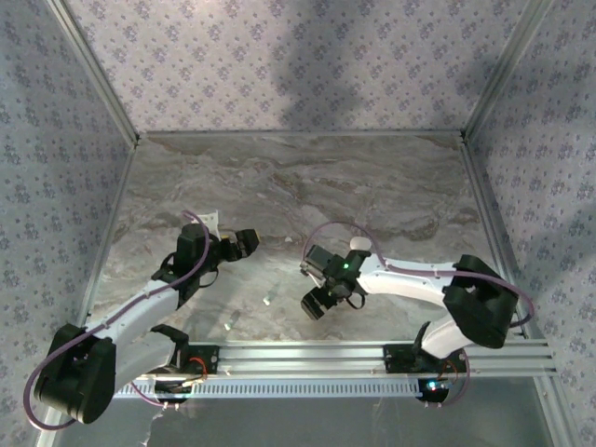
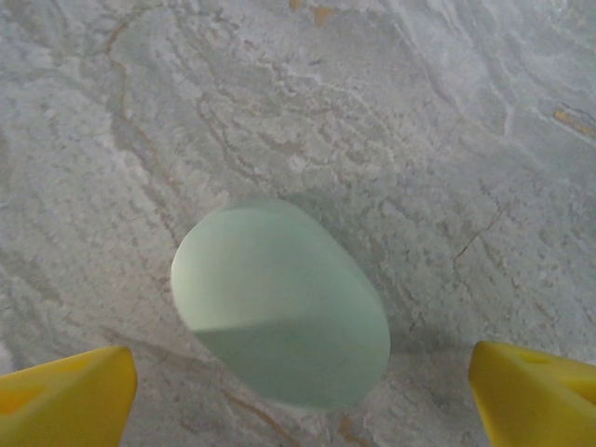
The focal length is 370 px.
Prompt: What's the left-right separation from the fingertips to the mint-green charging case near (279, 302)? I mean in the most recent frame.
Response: left: 0.6 centimetres

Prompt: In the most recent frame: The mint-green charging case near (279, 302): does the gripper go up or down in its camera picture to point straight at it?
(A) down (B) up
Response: (B) up

